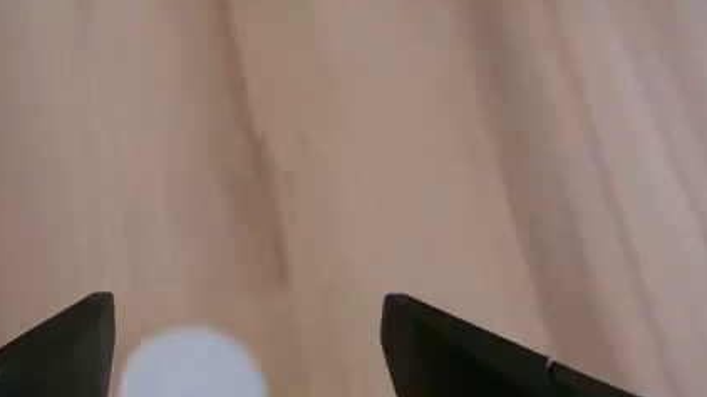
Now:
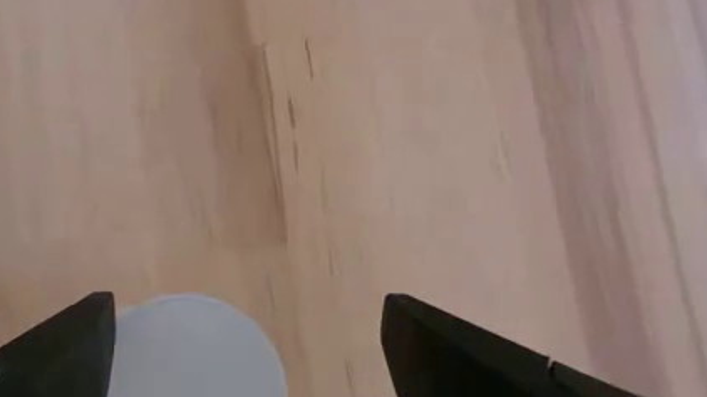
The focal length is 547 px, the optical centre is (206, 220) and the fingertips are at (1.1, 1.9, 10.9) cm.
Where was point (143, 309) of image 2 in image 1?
[167, 341]
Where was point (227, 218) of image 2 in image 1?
[239, 272]
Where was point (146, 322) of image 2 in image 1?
[169, 350]
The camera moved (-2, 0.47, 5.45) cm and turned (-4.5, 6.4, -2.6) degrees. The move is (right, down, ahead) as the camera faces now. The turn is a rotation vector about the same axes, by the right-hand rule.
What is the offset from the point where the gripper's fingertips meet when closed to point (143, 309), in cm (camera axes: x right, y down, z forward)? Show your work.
Match in image 1: (167, 341)
Lens distortion: small
Corrected for the turn = (167, 341) rotated by (4.5, -6.4, 2.6) degrees = (101, 295)
Shift in x = 101 - 143 = -42 px
Pixels from centre = 101 - 206 = -105 px
Depth = (focal length * move right - pixels from centre * move ahead) / shift = (547 * (-2) - (-105) * 5.45) / (-42) = (-1094 - (-572.25)) / (-42) = -521.75 / (-42) = 12.4 cm
Right of the camera = (x - centre x) * depth / focal length = (143 - 206) * 12.4 / 547 = -1.4 cm
Down from the camera = (y - centre y) * depth / focal length = (309 - 220) * 12.4 / 547 = 2.0 cm
Offset = (right, down, depth) - fingertips = (-1.4, 2.0, 12.4) - (1.1, 1.9, 10.9) = (-2.5, 0.1, 1.5) cm
Would closing now pinch that exact spot? maybe
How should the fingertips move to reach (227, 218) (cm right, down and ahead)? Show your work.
Match in image 1: (239, 272)
Lens distortion: small
Corrected for the turn = (239, 272) rotated by (4.5, -6.4, 2.6) degrees = (176, 229)
Shift in x = 176 - 227 = -51 px
Pixels from centre = 176 - 206 = -30 px
Depth = (focal length * move right - pixels from centre * move ahead) / shift = (547 * (-2) - (-30) * 5.45) / (-51) = (-1094 - (-163.5)) / (-51) = -930.5 / (-51) = 18.2 cm
Right of the camera = (x - centre x) * depth / focal length = (227 - 206) * 18.2 / 547 = 0.7 cm
Down from the camera = (y - centre y) * depth / focal length = (218 - 220) * 18.2 / 547 = -0.1 cm
Offset = (right, down, depth) - fingertips = (0.7, -0.1, 18.2) - (1.1, 1.9, 10.9) = (-0.4, -2.0, 7.3) cm
Would closing now pinch that exact spot? no
